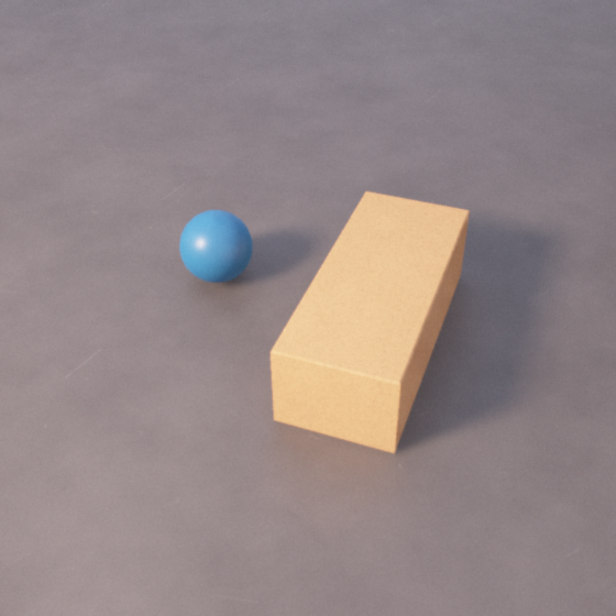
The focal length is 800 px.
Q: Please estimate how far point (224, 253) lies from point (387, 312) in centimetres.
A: roughly 10.6 centimetres
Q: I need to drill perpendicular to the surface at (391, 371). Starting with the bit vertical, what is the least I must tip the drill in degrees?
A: roughly 0 degrees
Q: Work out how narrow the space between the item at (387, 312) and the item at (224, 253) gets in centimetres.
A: roughly 5.1 centimetres
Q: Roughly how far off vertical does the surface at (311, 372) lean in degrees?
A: roughly 0 degrees
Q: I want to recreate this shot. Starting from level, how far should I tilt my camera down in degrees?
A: roughly 40 degrees
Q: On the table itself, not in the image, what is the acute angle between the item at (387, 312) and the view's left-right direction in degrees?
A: roughly 70 degrees
